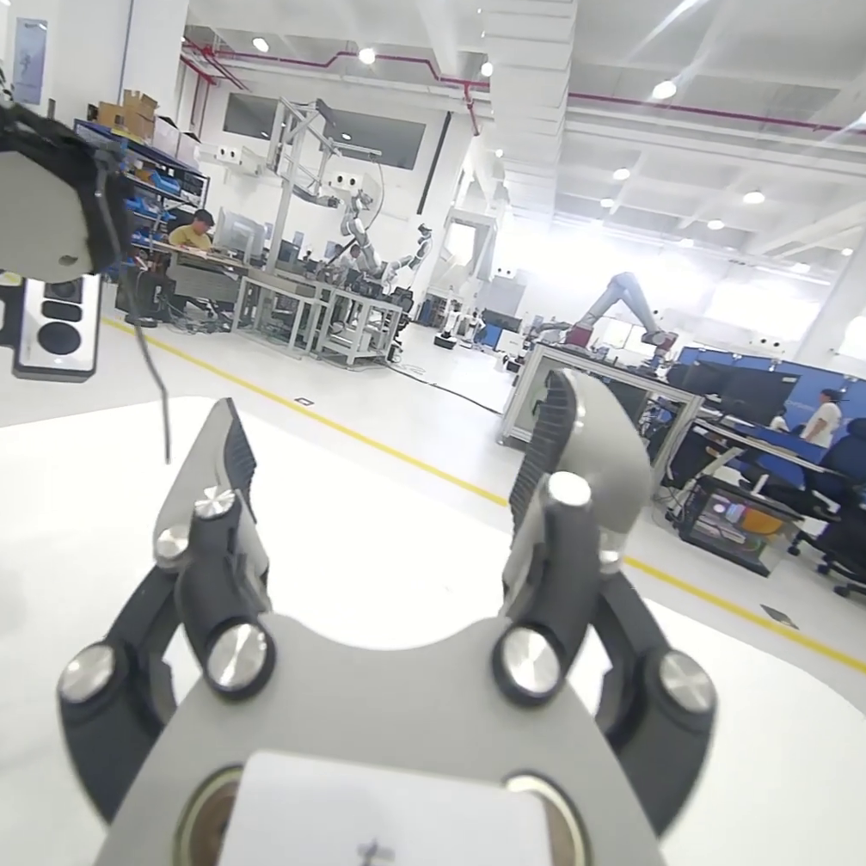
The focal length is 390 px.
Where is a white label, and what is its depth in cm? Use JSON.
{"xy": [303, 813], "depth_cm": 4.4}
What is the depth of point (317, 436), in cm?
237.2
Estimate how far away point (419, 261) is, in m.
4.895
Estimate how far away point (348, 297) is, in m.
4.056
